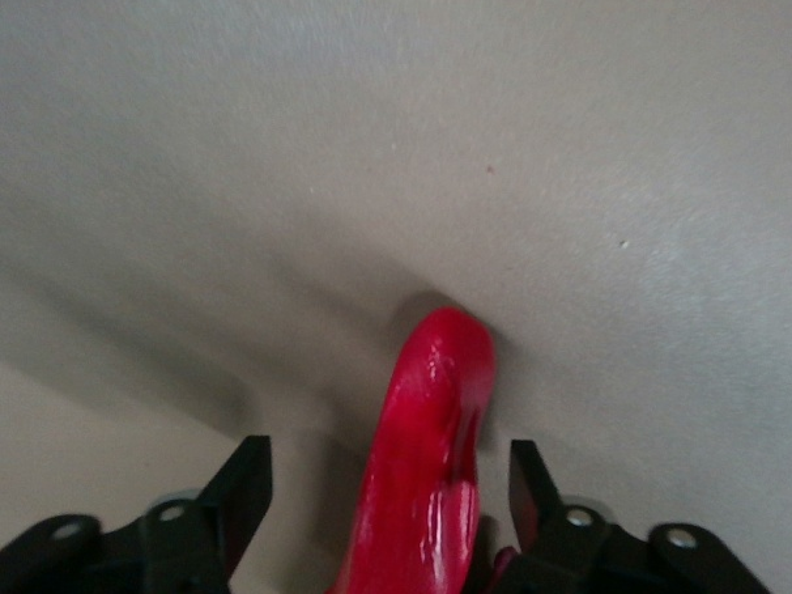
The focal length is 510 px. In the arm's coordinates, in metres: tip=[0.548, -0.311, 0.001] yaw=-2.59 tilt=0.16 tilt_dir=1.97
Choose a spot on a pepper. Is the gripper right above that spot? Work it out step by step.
Pepper: at (416, 516)
Where the gripper would land: (390, 477)
Offset right in the image ≈ 0.009 m
Offset up in the image ≈ 0.009 m (measured in the arm's xy plane; from this camera angle, the point appears below the landing spot)
Image right, in the arm's axes = (cos(yaw), sin(yaw)) = (cos(-2.59), sin(-2.59)) = (-0.852, -0.524)
Image up, in the arm's axes = (-sin(yaw), cos(yaw)) = (0.524, -0.852)
Move = offset right · image right + offset up · image up = 0.009 · (-0.852, -0.524) + 0.009 · (0.524, -0.852) = (-0.003, -0.012) m
Target = tip + move = (0.548, -0.311) + (-0.003, -0.012) = (0.545, -0.323) m
Length of the move = √((-0.003)² + (-0.012)²) = 0.012 m
Lined up (within 0.02 m)? 0.012 < 0.02, so yes
